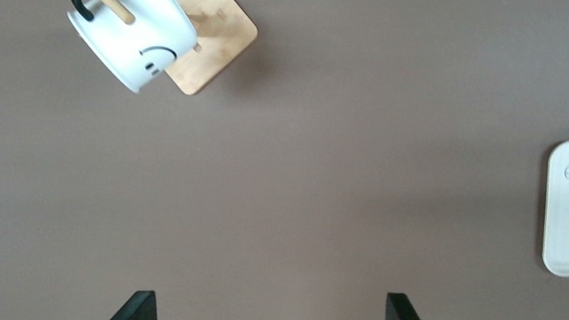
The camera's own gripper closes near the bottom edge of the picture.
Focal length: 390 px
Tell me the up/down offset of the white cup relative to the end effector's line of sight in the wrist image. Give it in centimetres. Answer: 15.4 up
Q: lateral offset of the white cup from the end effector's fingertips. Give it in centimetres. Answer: 13.6 left
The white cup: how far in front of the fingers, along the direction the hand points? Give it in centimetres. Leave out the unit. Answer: 21.2
